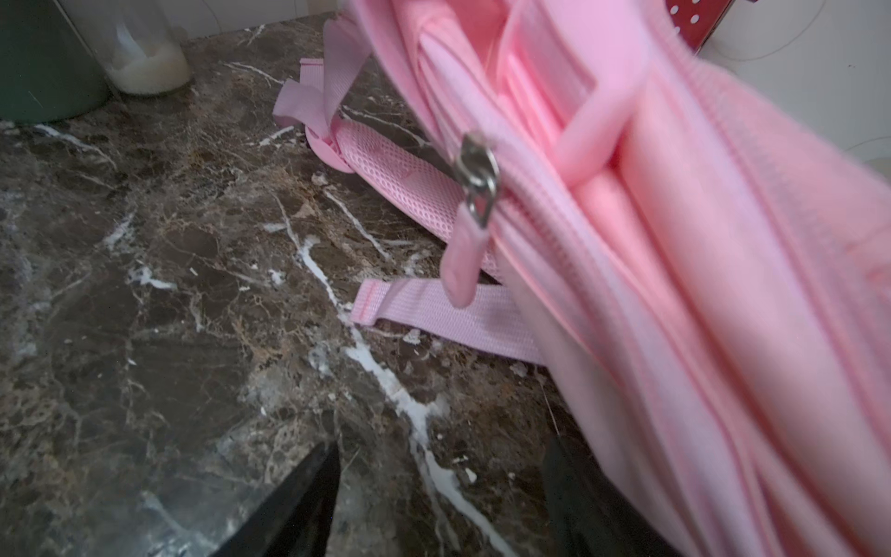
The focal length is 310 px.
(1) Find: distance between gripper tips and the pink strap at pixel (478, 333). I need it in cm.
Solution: Roughly 8.8 cm.
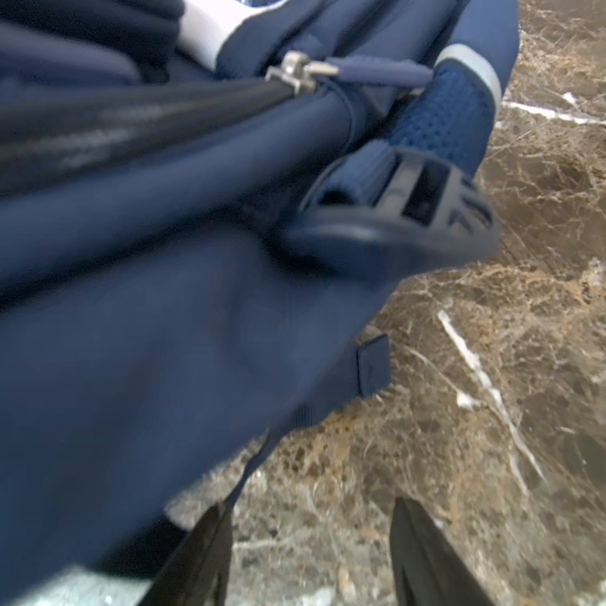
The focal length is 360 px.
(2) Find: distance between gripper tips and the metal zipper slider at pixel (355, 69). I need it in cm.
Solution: Roughly 10.6 cm.
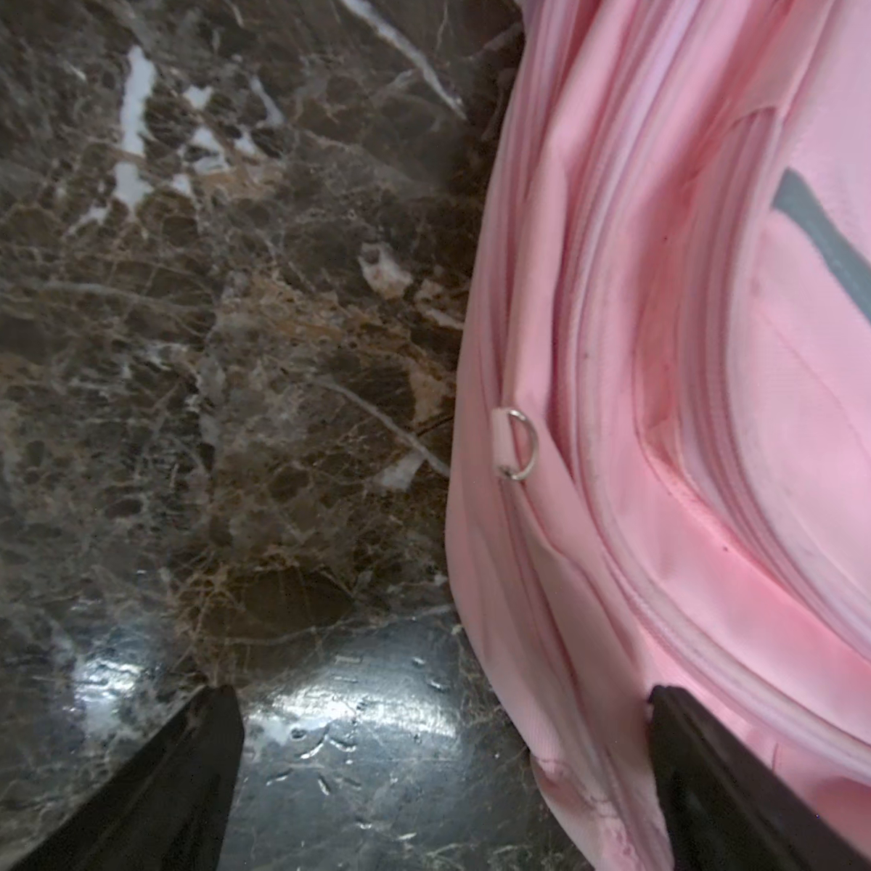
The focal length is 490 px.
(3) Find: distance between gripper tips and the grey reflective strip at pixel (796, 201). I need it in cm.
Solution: Roughly 12.4 cm.
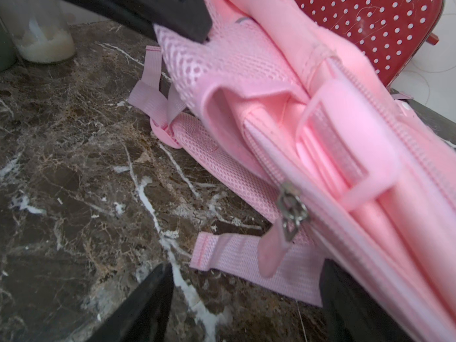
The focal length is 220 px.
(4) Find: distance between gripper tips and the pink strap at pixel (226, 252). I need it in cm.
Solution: Roughly 9.4 cm.
